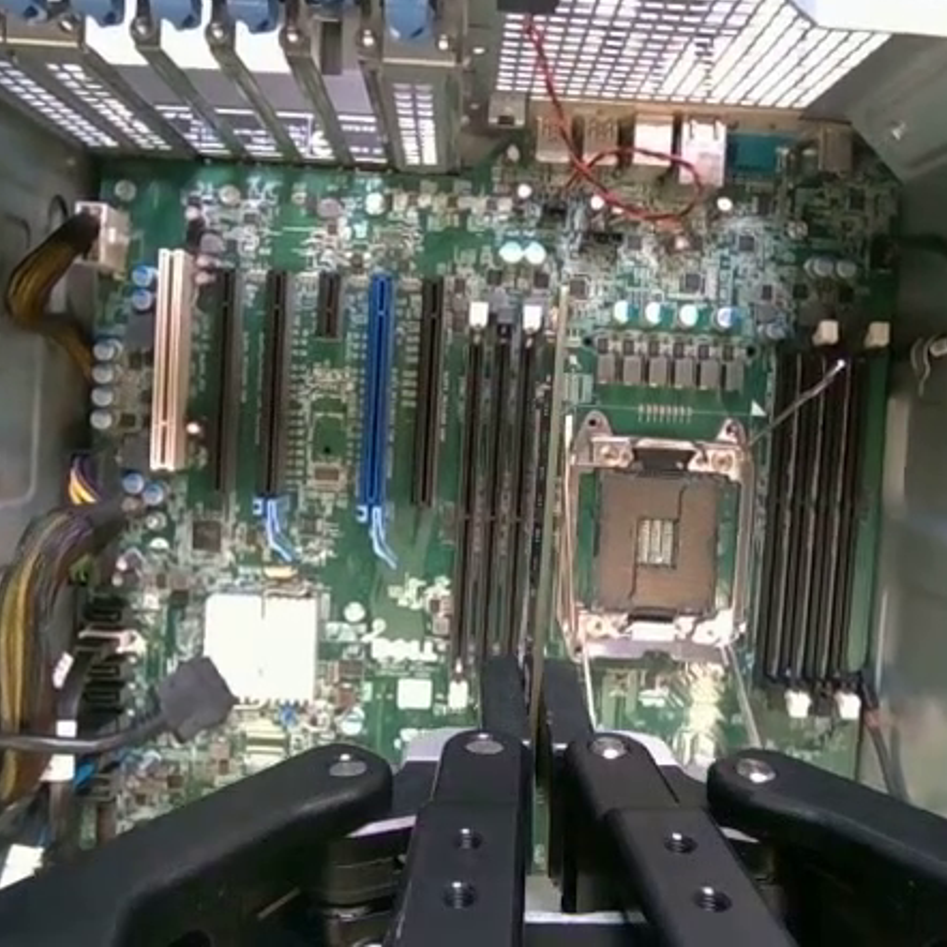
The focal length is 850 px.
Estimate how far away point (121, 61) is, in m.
0.24
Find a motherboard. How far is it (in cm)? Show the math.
Position in the image: (427, 427)
Edges: (117, 494), (879, 459)
Apparent span = sqrt((879 - 117)**2 + (494 - 459)**2) = 763 px
Actual span ~ 30.8 cm
Distance from the camera = focal length * actual span / apparent span = 850 * 30.8 / 763 = 34.3 cm
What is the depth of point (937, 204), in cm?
31.0
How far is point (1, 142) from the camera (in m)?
0.28
